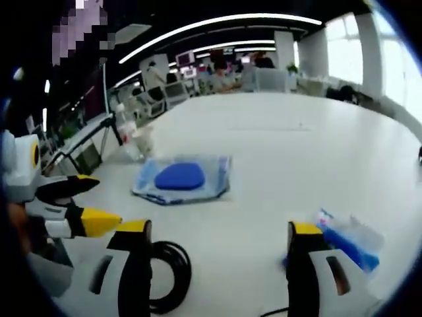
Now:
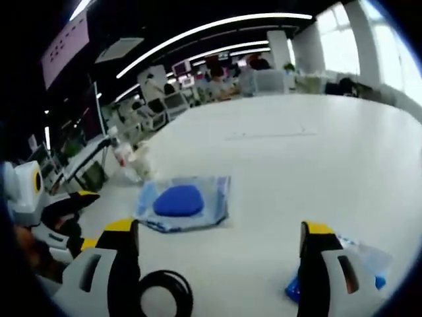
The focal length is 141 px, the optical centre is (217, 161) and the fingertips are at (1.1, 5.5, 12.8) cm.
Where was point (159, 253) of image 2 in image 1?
[159, 224]
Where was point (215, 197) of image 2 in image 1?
[216, 173]
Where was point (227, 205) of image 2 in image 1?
[228, 180]
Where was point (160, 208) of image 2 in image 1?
[161, 182]
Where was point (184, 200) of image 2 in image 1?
[186, 175]
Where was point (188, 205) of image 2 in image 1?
[189, 180]
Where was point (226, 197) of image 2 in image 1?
[227, 173]
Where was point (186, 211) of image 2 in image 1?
[188, 185]
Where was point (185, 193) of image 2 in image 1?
[187, 169]
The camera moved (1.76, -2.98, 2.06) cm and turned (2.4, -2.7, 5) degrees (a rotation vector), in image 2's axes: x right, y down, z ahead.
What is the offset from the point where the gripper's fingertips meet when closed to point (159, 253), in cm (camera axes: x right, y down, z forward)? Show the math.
Match in image 1: (159, 224)
Lens distortion: too large to triangulate
Depth: about 18.2 cm
Right of the camera: about -9.6 cm
Down from the camera: about 15.3 cm
Offset = (right, down, depth) - fingertips = (-9.6, 15.3, 18.2) - (1.1, 5.5, 12.8) = (-10.7, 9.8, 5.4) cm
Between the fingers? no
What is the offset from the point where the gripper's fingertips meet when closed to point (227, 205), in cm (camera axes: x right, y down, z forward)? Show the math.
Match in image 1: (228, 180)
Lens distortion: too large to triangulate
Depth: about 20.5 cm
Right of the camera: about 1.5 cm
Down from the camera: about 6.6 cm
Offset = (right, down, depth) - fingertips = (1.5, 6.6, 20.5) - (1.1, 5.5, 12.8) = (0.4, 1.1, 7.7) cm
Between the fingers? no
